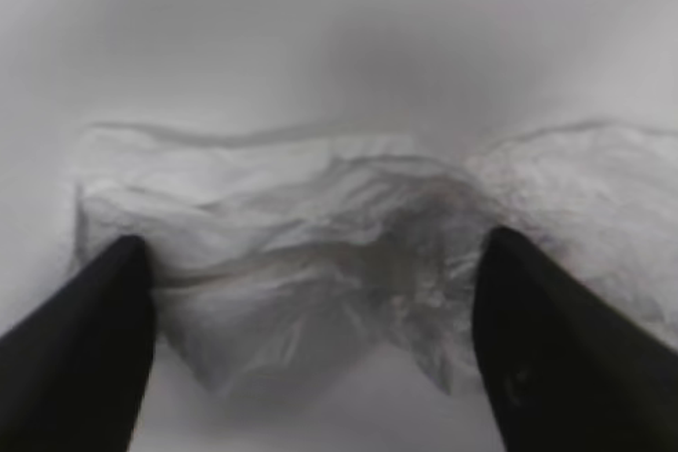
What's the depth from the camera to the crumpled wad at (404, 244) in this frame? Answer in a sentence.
Measured from the camera, the crumpled wad at (404, 244) is 118 mm away.
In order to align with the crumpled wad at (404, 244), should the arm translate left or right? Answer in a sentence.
Relative to my fingers, the crumpled wad at (404, 244) is on my right.
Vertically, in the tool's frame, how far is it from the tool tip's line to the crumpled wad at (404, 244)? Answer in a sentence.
In the wrist camera image, the vertical offset of the crumpled wad at (404, 244) from the gripper's pointing line is 9 mm up.
